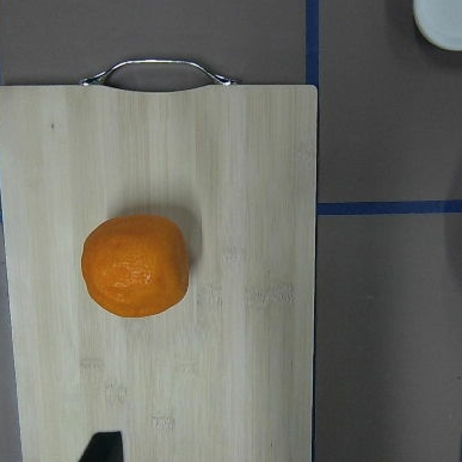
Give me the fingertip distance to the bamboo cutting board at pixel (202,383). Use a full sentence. Measured at the fingertips, my distance to the bamboo cutting board is 29.8 cm.
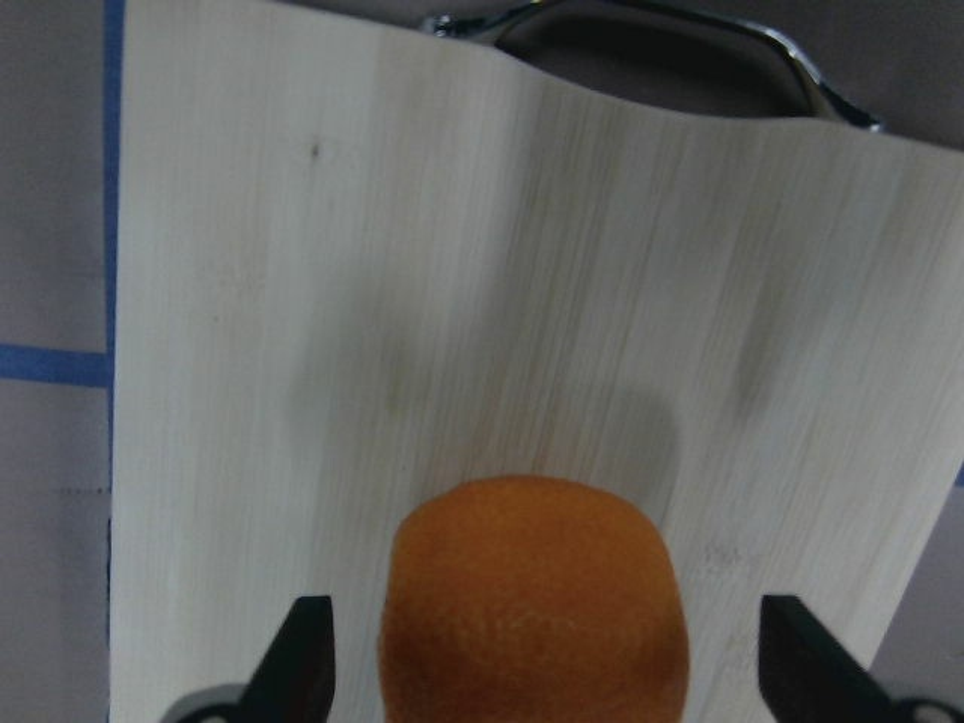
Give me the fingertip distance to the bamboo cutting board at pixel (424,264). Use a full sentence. Measured at the fingertips, my distance to the bamboo cutting board is 8.5 cm.
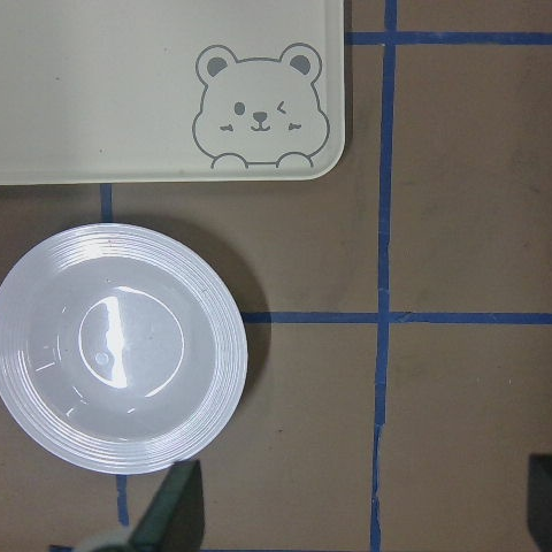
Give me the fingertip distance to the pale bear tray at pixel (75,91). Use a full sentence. Measured at the fingertips, my distance to the pale bear tray is 42.2 cm.
